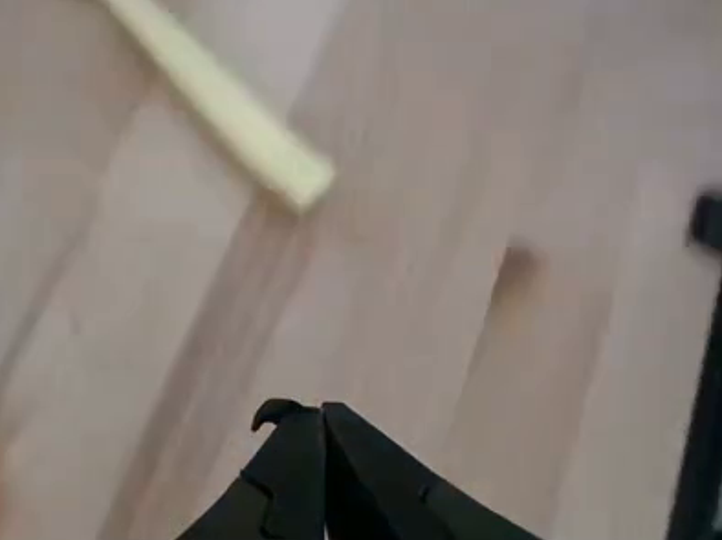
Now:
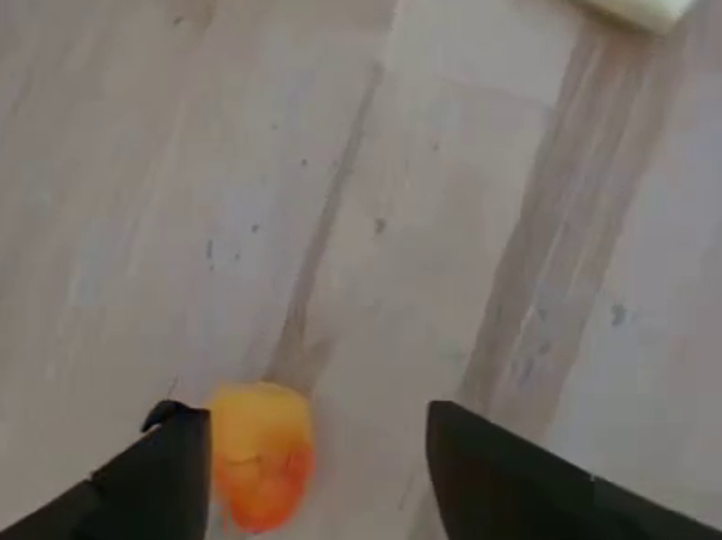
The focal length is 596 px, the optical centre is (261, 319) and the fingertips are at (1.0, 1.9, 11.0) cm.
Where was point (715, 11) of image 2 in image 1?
[339, 207]
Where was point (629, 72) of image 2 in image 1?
[277, 241]
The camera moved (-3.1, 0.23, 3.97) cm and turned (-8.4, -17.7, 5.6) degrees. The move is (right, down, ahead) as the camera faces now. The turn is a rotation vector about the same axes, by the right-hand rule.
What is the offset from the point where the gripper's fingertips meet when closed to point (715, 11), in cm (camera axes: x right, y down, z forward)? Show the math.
Same point in image 1: (339, 207)
Lens distortion: small
With the camera's turn undone = (339, 207) rotated by (8.4, 17.7, -5.6) degrees = (531, 79)
Parallax in x = 531 - 715 = -184 px
Pixels from centre = 531 - 261 = 270 px
Depth = (focal length * move right - pixels from centre * move ahead) / parallax = (596 * (-3.1) - 270 * 3.97) / (-184) = (-1847.6 - 1071.9) / (-184) = -2919.5 / (-184) = 15.9 cm
Right of the camera ≈ 12.3 cm
Down from the camera ≈ -8.3 cm
Offset = (right, down, depth) - fingertips = (12.3, -8.3, 15.9) - (1.0, 1.9, 11.0) = (11.3, -10.2, 4.9) cm
Between the fingers? no
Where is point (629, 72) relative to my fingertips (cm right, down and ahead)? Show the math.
Same point in image 1: (277, 241)
Lens distortion: small
With the camera's turn undone = (277, 241) rotated by (8.4, 17.7, -5.6) degrees = (459, 131)
Parallax in x = 459 - 629 = -170 px
Pixels from centre = 459 - 261 = 198 px
Depth = (focal length * move right - pixels from centre * move ahead) / parallax = (596 * (-3.1) - 198 * 3.97) / (-170) = (-1847.6 - 786.06) / (-170) = -2633.66 / (-170) = 15.5 cm
Right of the camera ≈ 9.7 cm
Down from the camera ≈ -6.5 cm
Offset = (right, down, depth) - fingertips = (9.7, -6.5, 15.5) - (1.0, 1.9, 11.0) = (8.7, -8.4, 4.5) cm
Between the fingers? no
